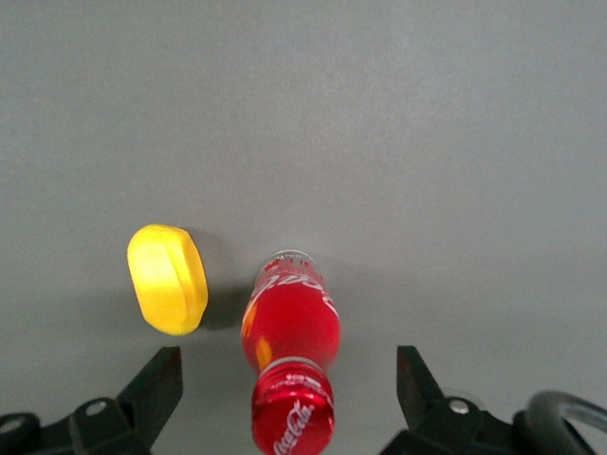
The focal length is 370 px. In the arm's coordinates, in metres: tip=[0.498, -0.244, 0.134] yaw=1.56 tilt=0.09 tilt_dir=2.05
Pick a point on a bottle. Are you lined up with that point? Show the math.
Bottle: pixel (289, 334)
Going straight down, the gripper lands at: (284, 353)
Offset right in the image ≈ 0.003 m
Offset up in the image ≈ 0.012 m
Image right, in the arm's axes = (cos(yaw), sin(yaw)) = (cos(1.56), sin(1.56)) = (0.011, 1.000)
Image up, in the arm's axes = (-sin(yaw), cos(yaw)) = (-1.000, 0.011)
Move = offset right × image right + offset up × image up = 0.003 × (0.011, 1.000) + 0.012 × (-1.000, 0.011) = (-0.012, 0.003) m
Target = tip + move = (0.498, -0.244) + (-0.012, 0.003) = (0.486, -0.241) m
Distance to move = √((-0.012)² + 0.003²) = 0.012 m
Lined up (within 0.02 m)? 0.012 < 0.02, so yes
